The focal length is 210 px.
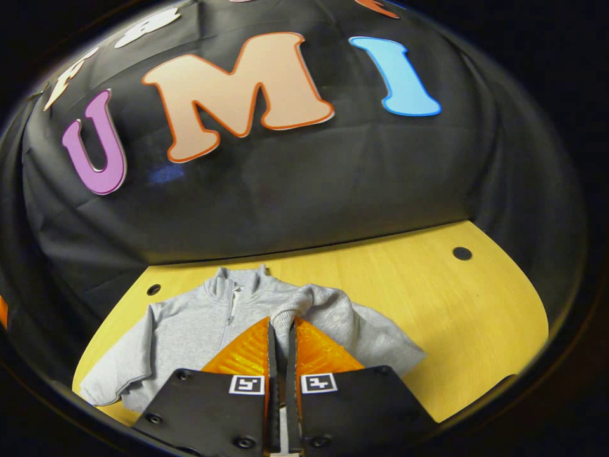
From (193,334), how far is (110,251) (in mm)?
456

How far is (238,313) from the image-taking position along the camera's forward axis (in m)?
0.371

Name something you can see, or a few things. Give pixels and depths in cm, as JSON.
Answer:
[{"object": "yellow table", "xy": [446, 304], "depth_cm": 29.6}]

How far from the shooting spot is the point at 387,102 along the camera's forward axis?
34.8cm

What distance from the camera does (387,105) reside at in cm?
35.2

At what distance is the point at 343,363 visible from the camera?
0.258 feet

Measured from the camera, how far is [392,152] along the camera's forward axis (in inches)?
15.93

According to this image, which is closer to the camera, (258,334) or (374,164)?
(258,334)

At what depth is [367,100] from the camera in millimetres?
348

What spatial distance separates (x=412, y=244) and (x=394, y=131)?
0.322 meters

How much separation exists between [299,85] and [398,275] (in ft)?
1.650

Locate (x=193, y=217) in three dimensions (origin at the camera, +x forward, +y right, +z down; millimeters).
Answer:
(463, -283, -34)

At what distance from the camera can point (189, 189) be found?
421 millimetres

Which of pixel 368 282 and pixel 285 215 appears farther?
pixel 285 215

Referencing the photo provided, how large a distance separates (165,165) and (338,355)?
50.9 cm

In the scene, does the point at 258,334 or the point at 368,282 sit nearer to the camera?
the point at 258,334

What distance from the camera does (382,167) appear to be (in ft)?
1.388

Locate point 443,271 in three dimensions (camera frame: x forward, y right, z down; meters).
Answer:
(0.373, 0.320, 0.107)
